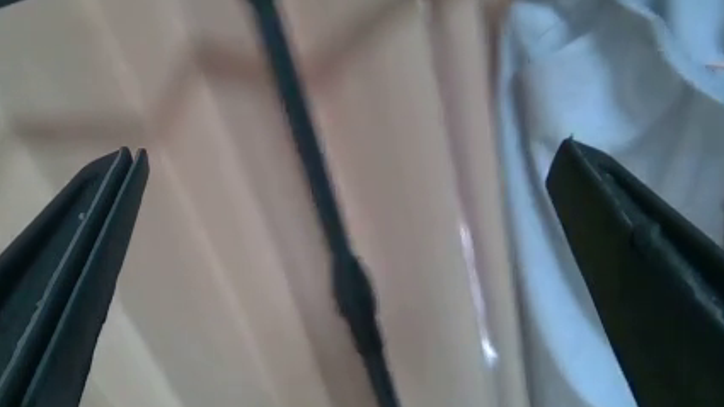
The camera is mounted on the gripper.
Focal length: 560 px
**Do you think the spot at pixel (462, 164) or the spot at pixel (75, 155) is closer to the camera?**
The spot at pixel (75, 155).

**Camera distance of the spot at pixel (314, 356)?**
Approx. 68.1 centimetres.

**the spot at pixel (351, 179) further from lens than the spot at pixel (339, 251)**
Yes.

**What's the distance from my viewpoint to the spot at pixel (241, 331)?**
Approx. 70.1 centimetres.

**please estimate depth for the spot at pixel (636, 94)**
Approx. 49.2 centimetres.

